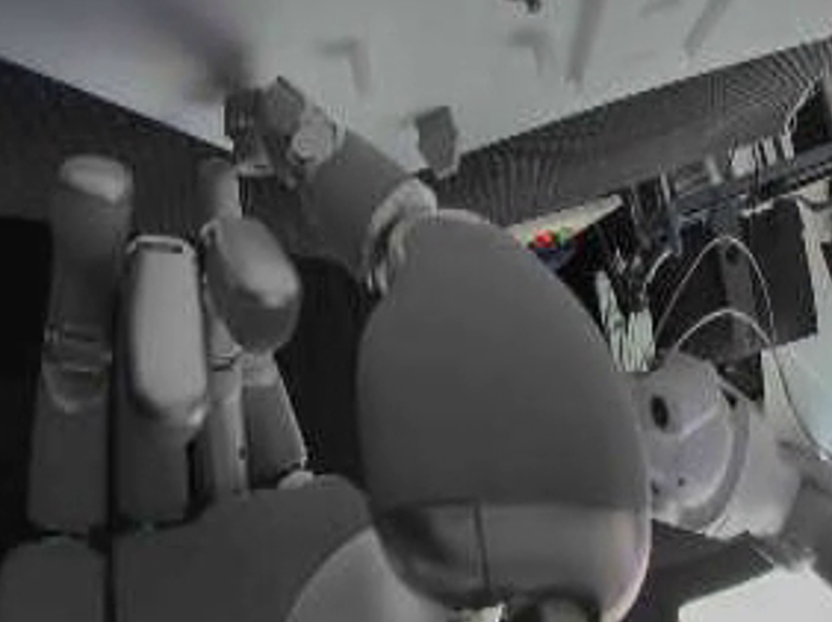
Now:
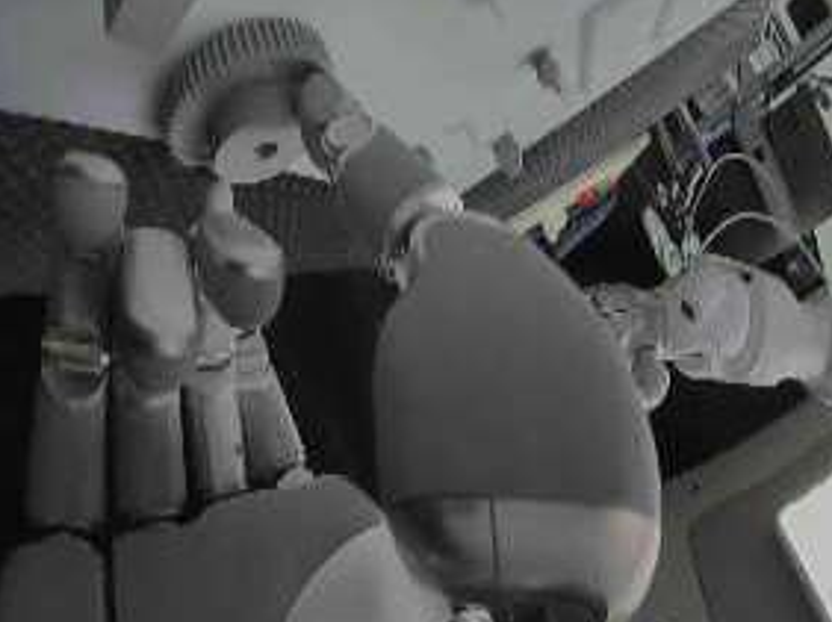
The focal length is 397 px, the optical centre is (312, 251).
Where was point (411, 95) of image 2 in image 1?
out of view
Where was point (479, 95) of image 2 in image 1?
out of view
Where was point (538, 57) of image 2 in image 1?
out of view
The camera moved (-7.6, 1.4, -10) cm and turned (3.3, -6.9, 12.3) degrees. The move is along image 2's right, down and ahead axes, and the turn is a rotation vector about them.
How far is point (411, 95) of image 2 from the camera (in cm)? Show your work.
In image 1: out of view, so can't triangulate
Estimated depth ≈ 17.9 cm
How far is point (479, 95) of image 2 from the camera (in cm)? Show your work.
In image 1: out of view, so can't triangulate
Estimated depth ≈ 20.4 cm
